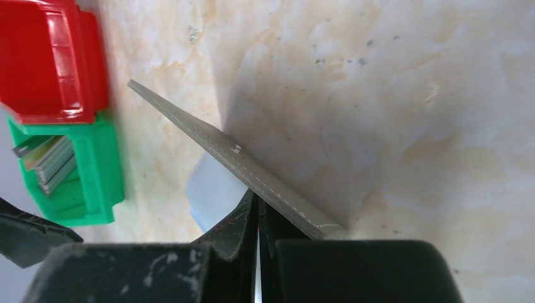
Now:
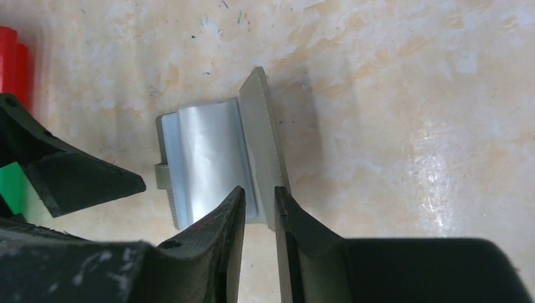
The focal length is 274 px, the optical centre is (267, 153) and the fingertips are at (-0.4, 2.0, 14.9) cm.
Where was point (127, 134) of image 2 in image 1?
[176, 95]
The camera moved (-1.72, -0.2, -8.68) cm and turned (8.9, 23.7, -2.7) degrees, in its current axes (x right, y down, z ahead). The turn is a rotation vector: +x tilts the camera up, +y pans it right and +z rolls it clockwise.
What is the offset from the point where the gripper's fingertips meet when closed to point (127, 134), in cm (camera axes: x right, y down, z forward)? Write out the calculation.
In image 1: (176, 95)
Lens distortion: small
Corrected for the turn = (176, 95) rotated by (-8.9, -23.7, 2.7) degrees = (28, 121)
Parallax in x = 28 − 127 = -99 px
Pixels from centre = 28 − 267 = -239 px
Depth = (focal length × move right − pixels from centre × move ahead) / parallax = (274 × (-1.72) − (-239) × (-8.68)) / (-99) = (-471.28 − 2074.52) / (-99) = -2545.8 / (-99) = 25.7 cm
Right of the camera ≈ -13.3 cm
Down from the camera ≈ -1.8 cm
Offset = (right, down, depth) − fingertips = (-13.3, -1.8, 25.7) − (-0.4, 2.0, 14.9) = (-12.9, -3.8, 10.8) cm
Between the fingers? no
